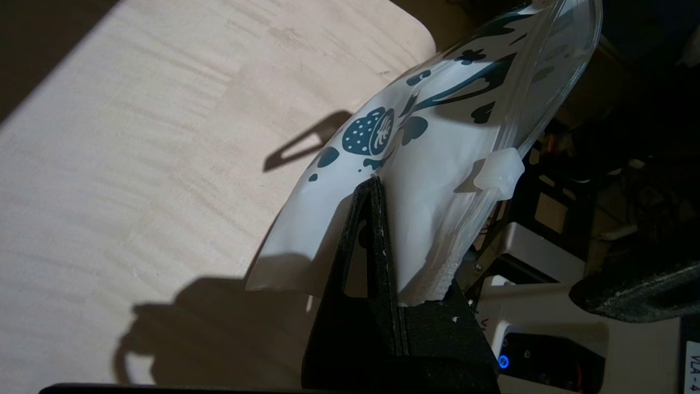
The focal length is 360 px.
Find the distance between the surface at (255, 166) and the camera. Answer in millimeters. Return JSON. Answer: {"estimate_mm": 223}
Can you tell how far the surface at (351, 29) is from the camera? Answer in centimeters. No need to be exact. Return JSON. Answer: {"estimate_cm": 28}
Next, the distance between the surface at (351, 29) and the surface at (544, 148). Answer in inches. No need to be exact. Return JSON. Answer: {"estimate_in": 17}
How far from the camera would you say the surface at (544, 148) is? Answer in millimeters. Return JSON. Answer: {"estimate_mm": 566}
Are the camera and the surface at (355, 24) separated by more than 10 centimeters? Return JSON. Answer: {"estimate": true}
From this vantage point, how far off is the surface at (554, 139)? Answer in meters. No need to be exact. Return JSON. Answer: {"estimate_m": 0.55}
